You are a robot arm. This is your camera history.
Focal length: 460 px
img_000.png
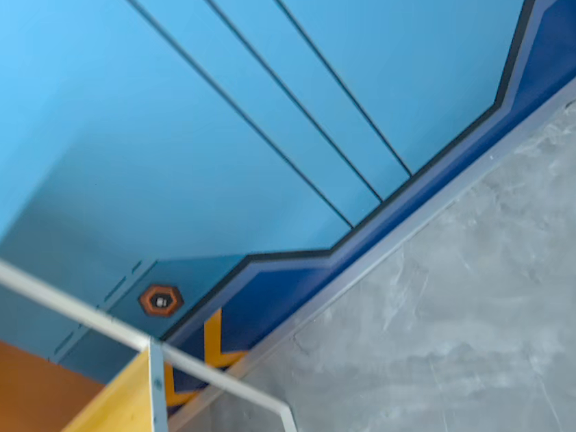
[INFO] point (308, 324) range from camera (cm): 46.7
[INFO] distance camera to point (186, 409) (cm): 53.9
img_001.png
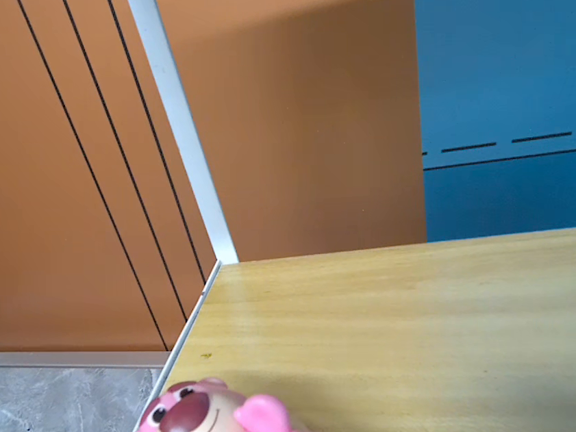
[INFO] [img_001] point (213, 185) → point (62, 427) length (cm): 30.1
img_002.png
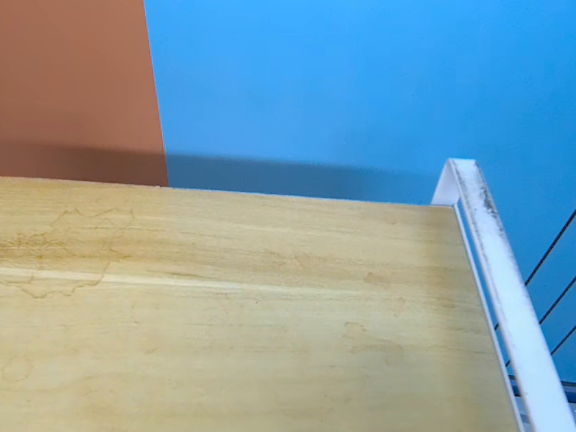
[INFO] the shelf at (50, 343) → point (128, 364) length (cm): 2.9
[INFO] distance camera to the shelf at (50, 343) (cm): 15.4
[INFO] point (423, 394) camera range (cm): 15.4
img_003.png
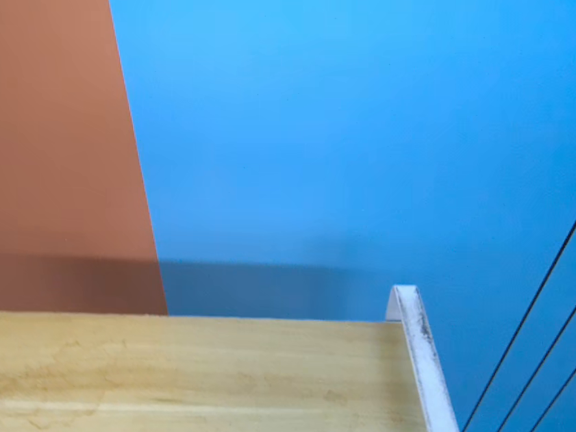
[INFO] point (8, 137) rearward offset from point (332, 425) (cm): 13.1
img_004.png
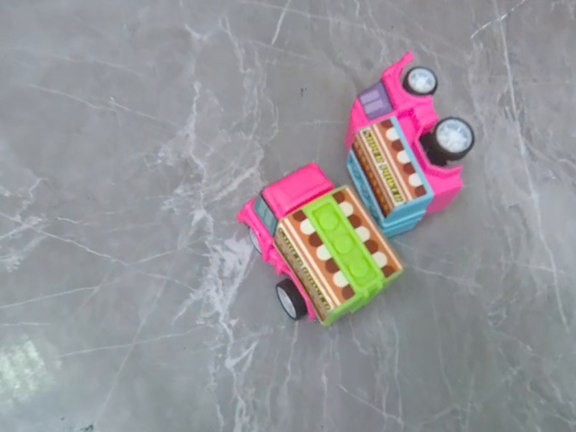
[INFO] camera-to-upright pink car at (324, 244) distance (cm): 12.7
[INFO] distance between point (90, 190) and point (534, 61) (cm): 19.0
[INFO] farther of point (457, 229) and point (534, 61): point (534, 61)
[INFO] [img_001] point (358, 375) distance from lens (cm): 16.3
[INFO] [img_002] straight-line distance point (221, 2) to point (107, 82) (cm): 9.8
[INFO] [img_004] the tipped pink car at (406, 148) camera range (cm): 15.2
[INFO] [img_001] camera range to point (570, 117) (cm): 31.5
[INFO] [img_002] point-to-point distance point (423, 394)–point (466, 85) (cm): 21.8
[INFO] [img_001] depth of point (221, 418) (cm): 11.1
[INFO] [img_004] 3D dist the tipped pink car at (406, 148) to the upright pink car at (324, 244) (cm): 4.6
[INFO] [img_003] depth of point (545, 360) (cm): 44.1
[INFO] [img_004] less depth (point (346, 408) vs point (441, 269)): point (346, 408)
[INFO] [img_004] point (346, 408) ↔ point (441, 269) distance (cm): 5.8
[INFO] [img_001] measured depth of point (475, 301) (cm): 18.4
